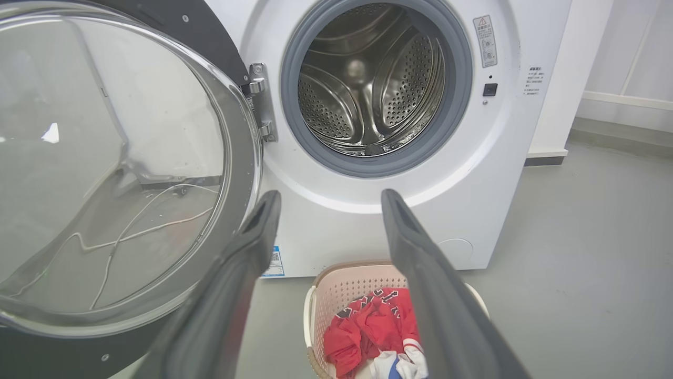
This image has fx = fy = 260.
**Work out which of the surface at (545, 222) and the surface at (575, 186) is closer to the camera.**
The surface at (545, 222).

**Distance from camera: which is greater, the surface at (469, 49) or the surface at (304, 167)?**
The surface at (304, 167).

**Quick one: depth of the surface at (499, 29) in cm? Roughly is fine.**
41 cm.

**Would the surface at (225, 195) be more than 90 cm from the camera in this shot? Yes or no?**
No.

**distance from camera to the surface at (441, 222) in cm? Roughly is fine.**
59 cm.

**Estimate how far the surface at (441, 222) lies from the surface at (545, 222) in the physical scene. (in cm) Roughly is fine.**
54 cm.

